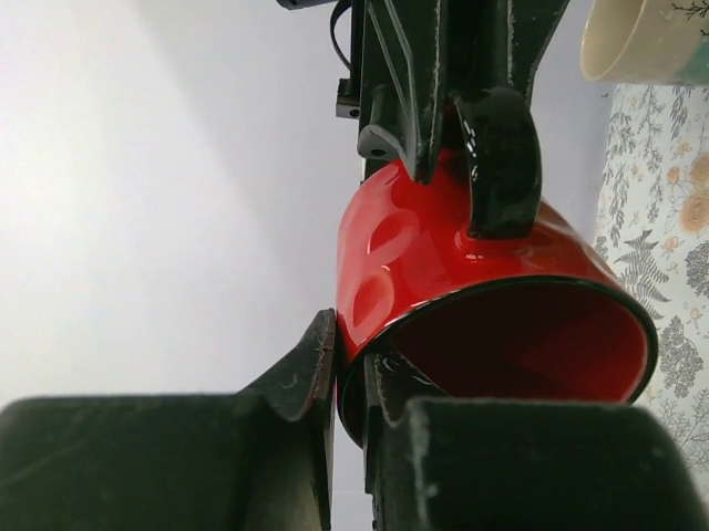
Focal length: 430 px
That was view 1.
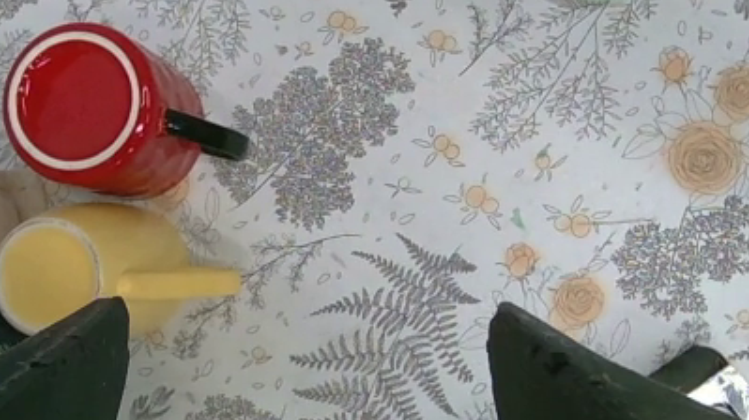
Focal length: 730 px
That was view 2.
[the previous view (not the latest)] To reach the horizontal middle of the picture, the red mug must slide left.
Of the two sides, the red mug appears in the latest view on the left.
